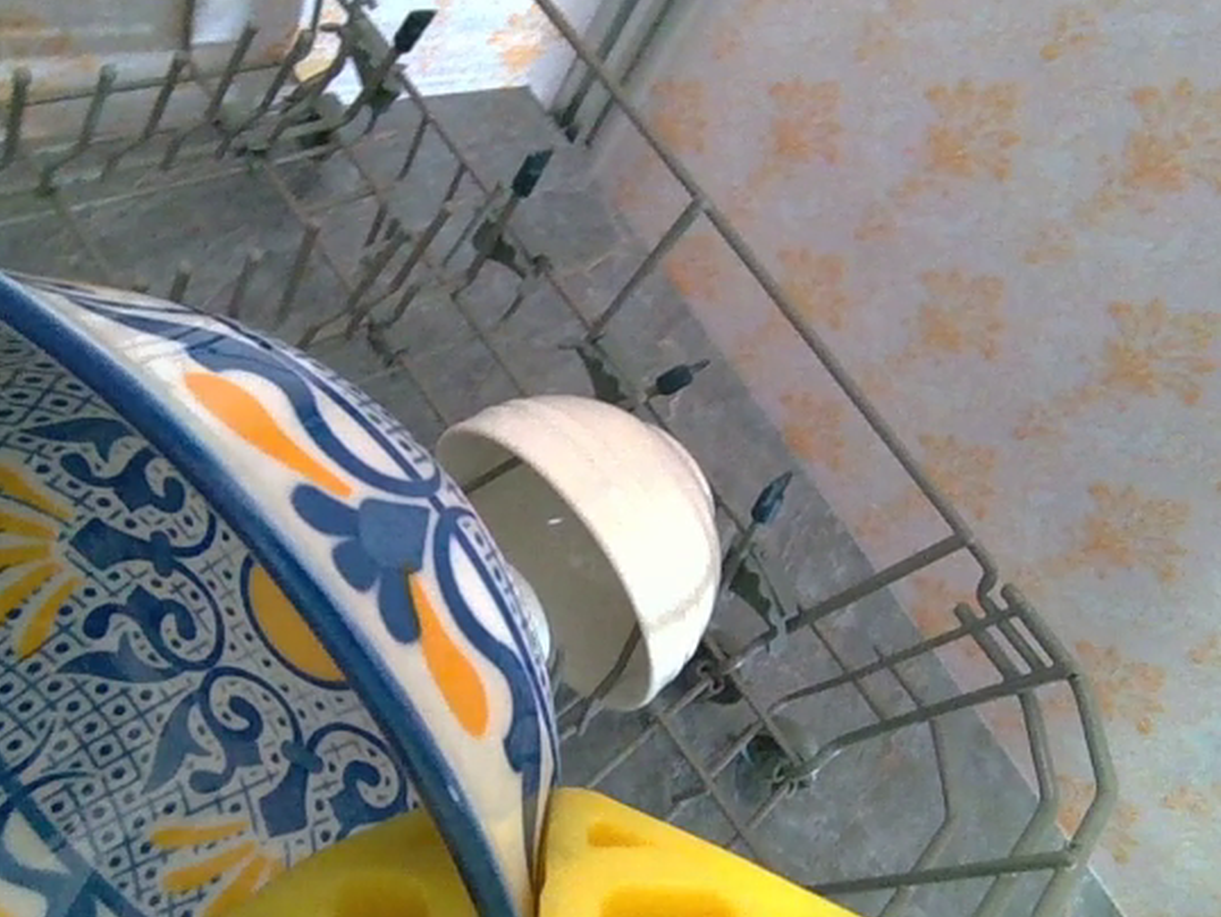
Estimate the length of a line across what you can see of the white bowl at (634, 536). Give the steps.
Actual size ≈ 9.9 cm
Edge pixels: (533, 397), (682, 667)
Size in pixels = √((682 − 533)² + (667 − 397)²) = 308 px
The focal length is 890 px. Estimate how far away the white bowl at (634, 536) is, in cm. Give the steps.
Depth = focal length × actual size ÷ size in pixels = 890 × 9.9 ÷ 308 = 28.6 cm
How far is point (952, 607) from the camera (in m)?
0.551
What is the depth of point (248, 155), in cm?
44.9
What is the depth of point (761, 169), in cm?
54.5
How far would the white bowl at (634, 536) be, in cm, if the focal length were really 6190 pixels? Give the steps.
Depth = focal length × actual size ÷ size in pixels = 6190 × 9.9 ÷ 308 = 199.0 cm
